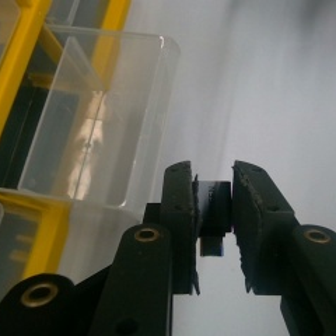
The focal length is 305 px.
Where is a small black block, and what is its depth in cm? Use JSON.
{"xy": [212, 206], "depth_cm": 9.4}
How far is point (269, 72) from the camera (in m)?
0.31
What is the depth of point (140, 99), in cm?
30.9
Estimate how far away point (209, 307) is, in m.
0.25
